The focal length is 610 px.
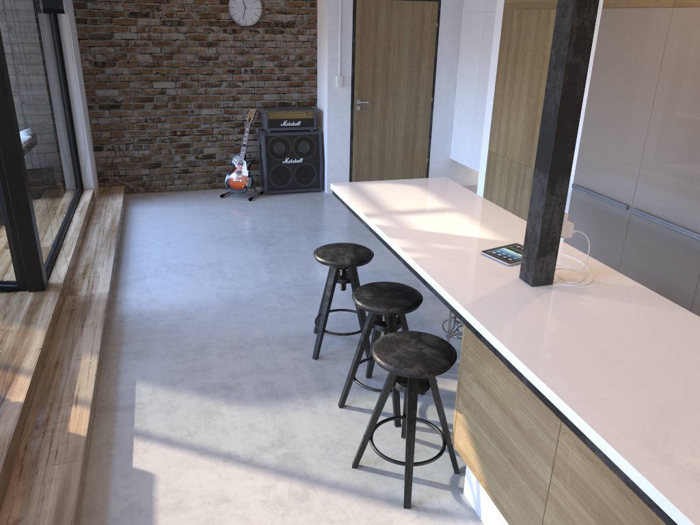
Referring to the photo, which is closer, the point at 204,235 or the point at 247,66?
the point at 204,235

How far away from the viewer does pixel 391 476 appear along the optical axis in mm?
2724

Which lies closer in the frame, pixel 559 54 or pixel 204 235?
pixel 559 54

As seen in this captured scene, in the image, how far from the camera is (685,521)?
1320 mm

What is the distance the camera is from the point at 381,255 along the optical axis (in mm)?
5280

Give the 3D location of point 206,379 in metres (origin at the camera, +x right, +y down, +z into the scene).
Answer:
(-0.81, 0.61, 3.42)

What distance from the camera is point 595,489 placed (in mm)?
1624

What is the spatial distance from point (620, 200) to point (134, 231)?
13.8 feet

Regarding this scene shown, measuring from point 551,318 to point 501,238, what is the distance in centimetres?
88

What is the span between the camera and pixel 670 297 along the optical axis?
3.57 meters

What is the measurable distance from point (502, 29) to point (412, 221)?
8.76ft

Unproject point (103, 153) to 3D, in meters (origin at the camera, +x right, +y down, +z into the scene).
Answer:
(-2.71, -1.30, 6.66)

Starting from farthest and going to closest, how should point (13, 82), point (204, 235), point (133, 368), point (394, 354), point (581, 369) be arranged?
point (204, 235) > point (13, 82) > point (133, 368) > point (394, 354) > point (581, 369)

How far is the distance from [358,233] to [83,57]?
3410 millimetres

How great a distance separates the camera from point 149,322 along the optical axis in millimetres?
4037

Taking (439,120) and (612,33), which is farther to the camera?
(439,120)

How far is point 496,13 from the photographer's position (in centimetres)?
509

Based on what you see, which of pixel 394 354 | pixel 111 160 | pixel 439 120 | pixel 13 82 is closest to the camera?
pixel 394 354

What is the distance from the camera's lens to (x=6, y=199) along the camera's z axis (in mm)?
3735

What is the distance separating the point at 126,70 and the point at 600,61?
4.76 m

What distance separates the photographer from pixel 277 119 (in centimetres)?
677

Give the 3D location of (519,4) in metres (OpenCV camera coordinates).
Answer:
(1.33, -2.10, 4.76)

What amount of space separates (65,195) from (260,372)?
3.02 meters
